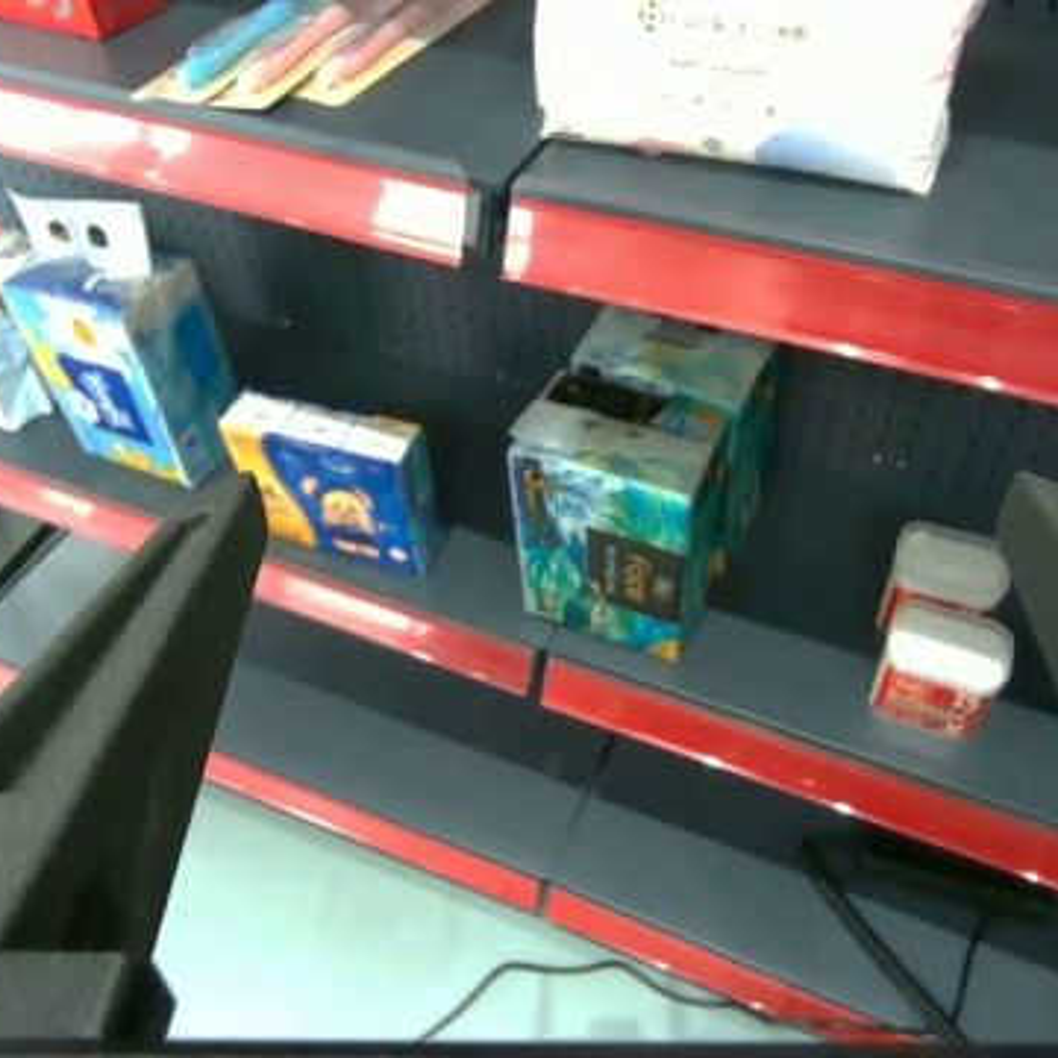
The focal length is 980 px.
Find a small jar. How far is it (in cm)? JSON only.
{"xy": [941, 674], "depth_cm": 65.9}
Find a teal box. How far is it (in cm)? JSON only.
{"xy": [119, 327], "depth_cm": 72.7}
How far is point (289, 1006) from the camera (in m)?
1.02
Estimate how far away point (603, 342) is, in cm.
68.8
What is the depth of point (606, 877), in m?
0.97
